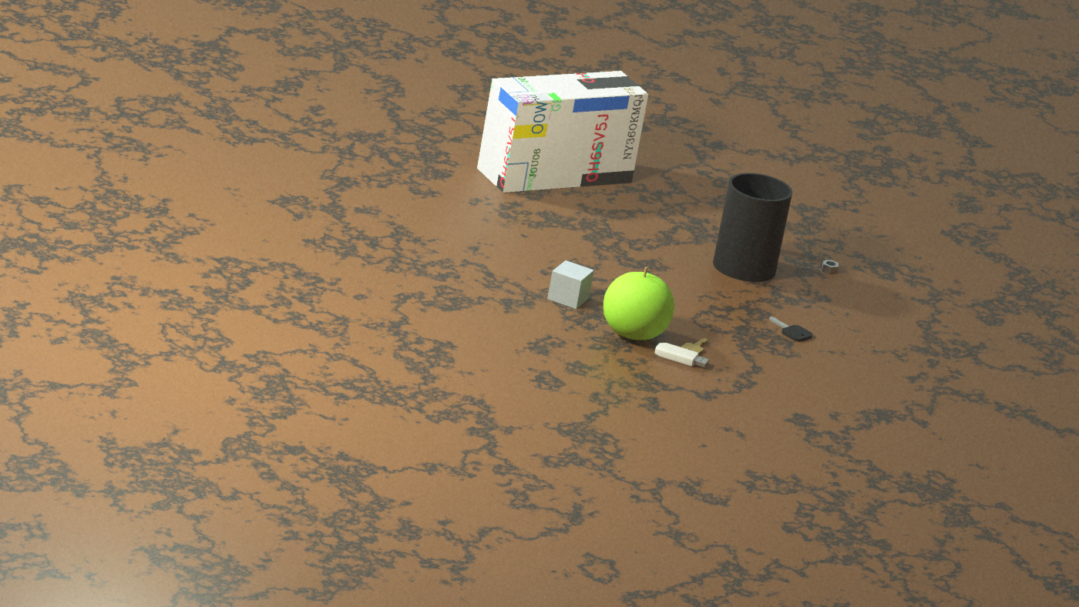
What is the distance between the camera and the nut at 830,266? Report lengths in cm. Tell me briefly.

417 cm from the camera.

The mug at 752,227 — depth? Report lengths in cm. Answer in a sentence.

The mug at 752,227 sits about 410 cm away.

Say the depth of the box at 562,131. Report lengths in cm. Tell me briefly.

Depth: 423 cm.

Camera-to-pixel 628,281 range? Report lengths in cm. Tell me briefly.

Looks like 394 cm.

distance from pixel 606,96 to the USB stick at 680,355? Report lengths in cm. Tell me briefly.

~41 cm

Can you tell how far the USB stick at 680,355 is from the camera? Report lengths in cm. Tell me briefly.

393 cm, roughly.

